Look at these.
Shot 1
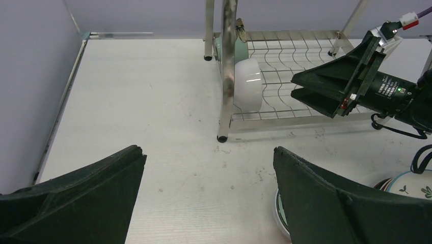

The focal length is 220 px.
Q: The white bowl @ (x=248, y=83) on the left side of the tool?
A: no
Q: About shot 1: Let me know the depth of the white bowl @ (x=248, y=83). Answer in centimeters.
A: Relative to the camera, the white bowl @ (x=248, y=83) sits at a depth of 41.1 cm.
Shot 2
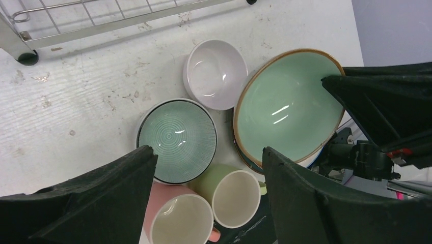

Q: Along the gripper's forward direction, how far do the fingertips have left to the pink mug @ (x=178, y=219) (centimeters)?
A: Measured along the approach axis, the fingertips are short of the pink mug @ (x=178, y=219) by 1.2 cm.
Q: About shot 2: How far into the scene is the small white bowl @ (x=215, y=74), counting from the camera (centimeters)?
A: Along the camera's viewing axis, the small white bowl @ (x=215, y=74) is 39.1 cm out.
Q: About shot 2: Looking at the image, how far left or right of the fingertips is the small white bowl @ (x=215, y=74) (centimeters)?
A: The horizontal offset in the image from the tool tip to the small white bowl @ (x=215, y=74) is 0.3 cm right.
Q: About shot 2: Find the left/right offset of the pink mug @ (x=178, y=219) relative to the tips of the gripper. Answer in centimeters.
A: Lining my fingers up with the pink mug @ (x=178, y=219) takes a sideways move of 4.7 cm left.
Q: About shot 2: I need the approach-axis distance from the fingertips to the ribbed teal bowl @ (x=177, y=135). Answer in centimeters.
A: The gripper's remaining advance to be level with the ribbed teal bowl @ (x=177, y=135) is 11.3 cm.
